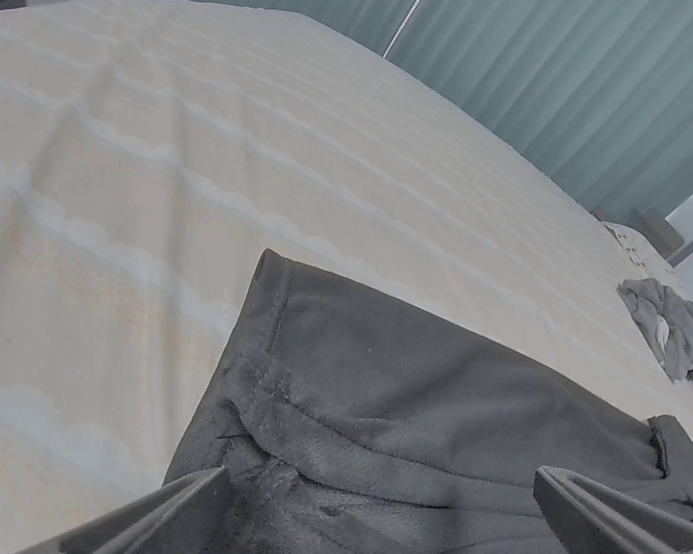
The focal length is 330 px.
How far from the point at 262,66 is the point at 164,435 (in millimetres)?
447

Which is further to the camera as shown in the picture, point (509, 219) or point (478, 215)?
point (509, 219)

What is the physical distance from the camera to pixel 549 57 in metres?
1.118

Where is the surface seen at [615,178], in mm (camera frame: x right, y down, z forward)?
(1313, -531, 1328)

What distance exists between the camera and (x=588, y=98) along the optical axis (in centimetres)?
115.8

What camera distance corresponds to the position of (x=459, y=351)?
18.5cm

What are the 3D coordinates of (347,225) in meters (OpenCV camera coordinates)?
(0.000, -0.037, 0.237)

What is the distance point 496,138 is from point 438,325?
1.070 m

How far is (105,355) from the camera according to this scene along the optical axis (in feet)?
0.355

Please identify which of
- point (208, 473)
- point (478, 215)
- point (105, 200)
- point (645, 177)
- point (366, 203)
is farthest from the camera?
point (645, 177)

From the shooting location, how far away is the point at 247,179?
218 millimetres

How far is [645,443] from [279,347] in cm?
37.2

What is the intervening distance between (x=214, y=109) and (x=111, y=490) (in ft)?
0.909

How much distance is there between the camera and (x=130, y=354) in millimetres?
113

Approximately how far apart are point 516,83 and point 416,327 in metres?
1.522

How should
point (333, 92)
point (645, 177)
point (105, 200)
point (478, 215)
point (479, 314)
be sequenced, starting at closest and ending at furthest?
1. point (105, 200)
2. point (479, 314)
3. point (478, 215)
4. point (333, 92)
5. point (645, 177)

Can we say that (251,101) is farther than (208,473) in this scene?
Yes

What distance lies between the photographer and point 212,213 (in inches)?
7.24

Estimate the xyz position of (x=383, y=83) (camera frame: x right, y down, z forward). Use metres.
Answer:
(0.074, -0.426, 0.681)

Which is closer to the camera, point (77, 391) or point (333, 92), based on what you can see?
point (77, 391)

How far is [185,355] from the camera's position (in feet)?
0.407

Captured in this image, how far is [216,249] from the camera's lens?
0.168 metres

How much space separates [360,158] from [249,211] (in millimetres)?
164
